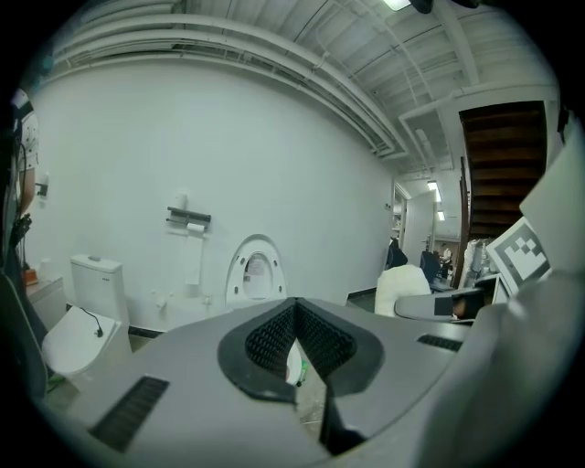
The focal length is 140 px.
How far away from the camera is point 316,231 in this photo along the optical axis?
136.3 cm

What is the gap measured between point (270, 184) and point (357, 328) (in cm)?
115.9

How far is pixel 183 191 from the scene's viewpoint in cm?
79.4

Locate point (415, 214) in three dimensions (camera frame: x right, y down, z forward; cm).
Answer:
(274.6, -40.5, 245.9)

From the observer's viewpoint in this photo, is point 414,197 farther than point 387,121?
Yes

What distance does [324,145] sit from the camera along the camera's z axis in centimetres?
136.9

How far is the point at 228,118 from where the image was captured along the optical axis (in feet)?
2.908

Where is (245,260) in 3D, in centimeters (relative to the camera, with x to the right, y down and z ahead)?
(-29.3, 17.9, 82.7)

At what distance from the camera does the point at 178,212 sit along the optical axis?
73.1 cm

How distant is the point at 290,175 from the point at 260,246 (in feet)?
2.286

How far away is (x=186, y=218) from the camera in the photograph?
76.2cm

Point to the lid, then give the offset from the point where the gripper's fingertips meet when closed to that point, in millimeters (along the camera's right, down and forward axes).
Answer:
[255, 270], offset (-261, 205, 799)

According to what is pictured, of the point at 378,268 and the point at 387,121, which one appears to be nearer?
the point at 387,121

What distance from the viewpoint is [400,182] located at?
2450 millimetres

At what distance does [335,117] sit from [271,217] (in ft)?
5.323

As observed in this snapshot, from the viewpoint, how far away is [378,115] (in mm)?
1141

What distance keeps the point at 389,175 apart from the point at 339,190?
158.1 cm

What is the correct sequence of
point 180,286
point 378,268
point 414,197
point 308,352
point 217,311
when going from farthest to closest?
point 414,197
point 378,268
point 217,311
point 180,286
point 308,352
